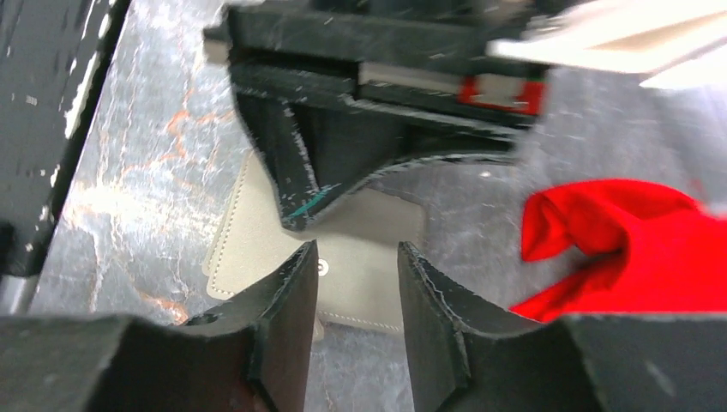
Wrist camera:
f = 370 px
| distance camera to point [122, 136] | 19.8cm |
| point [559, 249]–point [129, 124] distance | 26.7cm |
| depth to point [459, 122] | 9.7cm |
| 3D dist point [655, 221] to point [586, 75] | 10.6cm |
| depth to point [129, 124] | 19.9cm |
